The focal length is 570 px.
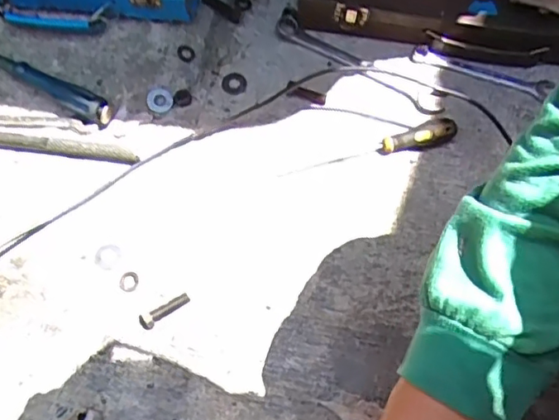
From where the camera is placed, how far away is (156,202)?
0.584 metres

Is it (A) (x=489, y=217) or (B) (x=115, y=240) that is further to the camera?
(B) (x=115, y=240)

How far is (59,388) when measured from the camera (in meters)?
0.514

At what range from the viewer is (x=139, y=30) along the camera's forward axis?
659mm

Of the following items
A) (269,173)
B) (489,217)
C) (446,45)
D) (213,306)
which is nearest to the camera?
(489,217)

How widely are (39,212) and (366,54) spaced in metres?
0.407

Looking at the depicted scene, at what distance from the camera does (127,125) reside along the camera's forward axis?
0.628 meters

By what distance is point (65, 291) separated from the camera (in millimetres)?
556

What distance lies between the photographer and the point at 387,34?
67.1 centimetres

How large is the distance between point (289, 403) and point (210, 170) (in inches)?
9.67

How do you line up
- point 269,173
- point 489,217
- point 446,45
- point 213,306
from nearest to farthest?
point 489,217
point 213,306
point 269,173
point 446,45

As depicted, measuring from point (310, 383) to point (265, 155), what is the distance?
9.33 inches

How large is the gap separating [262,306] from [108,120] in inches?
10.55

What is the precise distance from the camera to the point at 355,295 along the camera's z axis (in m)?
0.548

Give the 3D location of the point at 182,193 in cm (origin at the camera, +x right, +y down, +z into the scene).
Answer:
(-10.0, -1.7, 58.7)

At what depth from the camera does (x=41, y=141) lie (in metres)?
0.600

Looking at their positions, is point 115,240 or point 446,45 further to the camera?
point 446,45

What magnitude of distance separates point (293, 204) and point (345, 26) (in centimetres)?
23.0

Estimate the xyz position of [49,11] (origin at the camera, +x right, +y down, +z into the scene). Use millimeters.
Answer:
(-267, -230, 661)

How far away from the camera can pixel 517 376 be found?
0.934 ft

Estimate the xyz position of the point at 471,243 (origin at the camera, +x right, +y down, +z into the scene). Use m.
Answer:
(0.098, 0.017, 0.292)

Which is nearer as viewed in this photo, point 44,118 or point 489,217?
point 489,217

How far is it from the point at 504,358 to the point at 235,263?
0.319 metres
